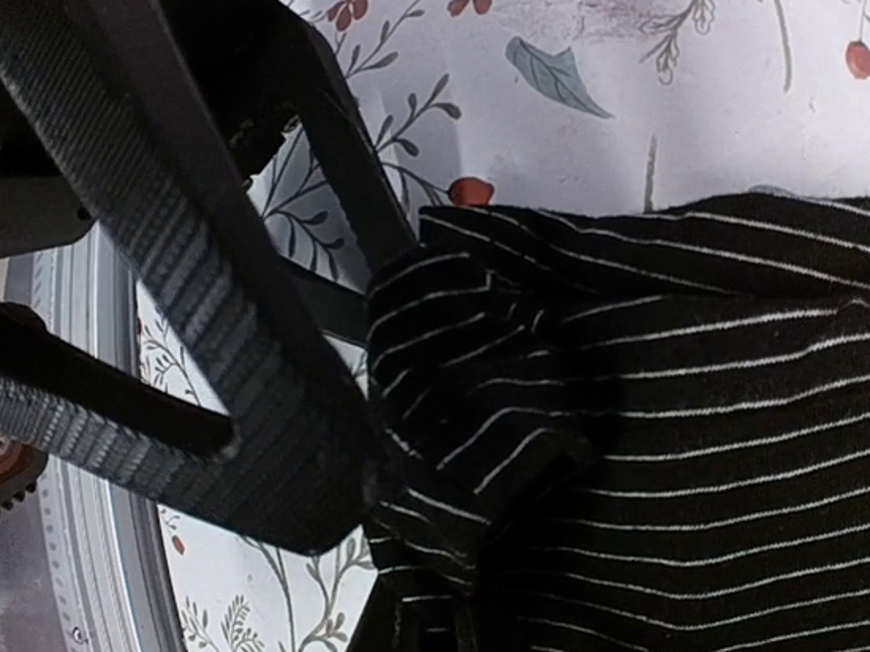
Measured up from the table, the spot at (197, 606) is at 0 centimetres.
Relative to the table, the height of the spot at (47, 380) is 8 centimetres.
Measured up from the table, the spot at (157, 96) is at 8 centimetres.
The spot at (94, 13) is 9 centimetres above the table.
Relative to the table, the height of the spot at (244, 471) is 6 centimetres.
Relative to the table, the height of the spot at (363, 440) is 6 centimetres.
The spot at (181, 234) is 7 centimetres above the table.
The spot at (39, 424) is 8 centimetres above the table.
